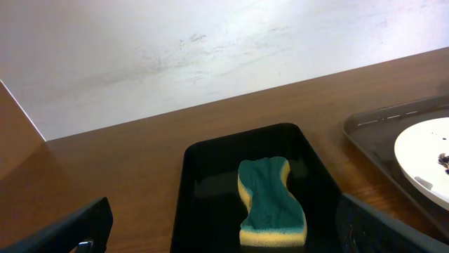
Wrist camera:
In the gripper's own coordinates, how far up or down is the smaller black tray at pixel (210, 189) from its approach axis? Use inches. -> Down: 6.5 inches
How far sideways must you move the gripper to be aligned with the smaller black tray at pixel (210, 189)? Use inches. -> Left: 0.8 inches
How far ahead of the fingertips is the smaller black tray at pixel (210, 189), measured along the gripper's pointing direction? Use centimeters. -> 19.9 centimeters
